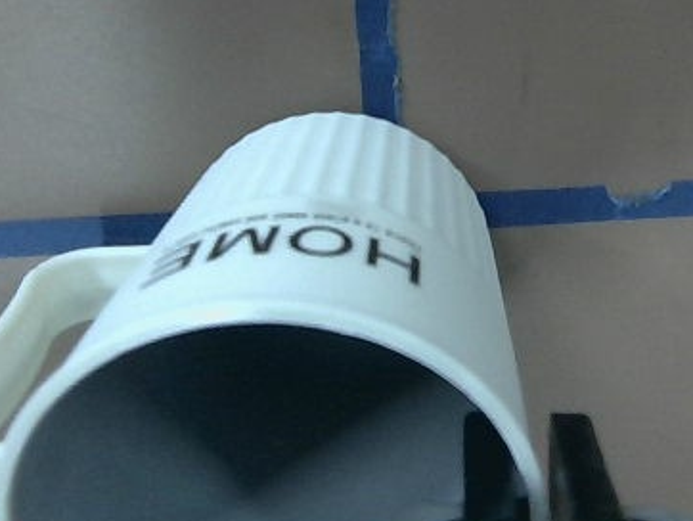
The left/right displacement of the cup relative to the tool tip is 2.6 in left.
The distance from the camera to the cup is 6.9 in.
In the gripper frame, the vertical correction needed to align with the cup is 0.3 in down.
